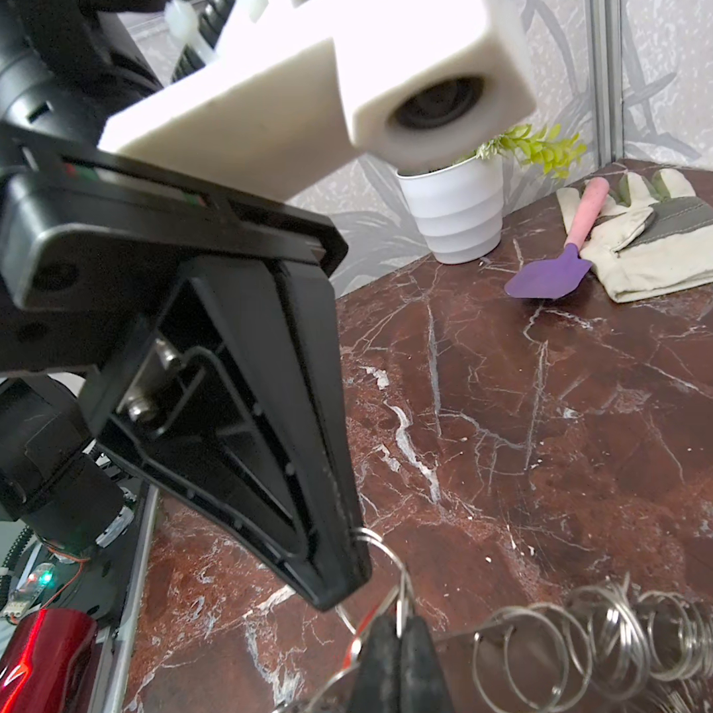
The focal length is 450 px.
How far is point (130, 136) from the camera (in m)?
0.096
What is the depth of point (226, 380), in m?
0.101
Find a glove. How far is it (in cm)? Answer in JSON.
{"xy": [663, 246], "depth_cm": 44.3}
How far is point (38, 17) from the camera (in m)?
0.117
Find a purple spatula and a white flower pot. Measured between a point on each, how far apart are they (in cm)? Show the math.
Purple spatula: pixel (548, 279), depth: about 45.2 cm
White flower pot: pixel (455, 196), depth: about 51.5 cm
Gap across the image: about 13.3 cm
Depth gap = 51.5 - 45.2 = 6.3 cm
Straight-line distance = sqrt(gap across the image^2 + depth gap^2) = sqrt(13.3^2 + 6.3^2) = 14.7 cm
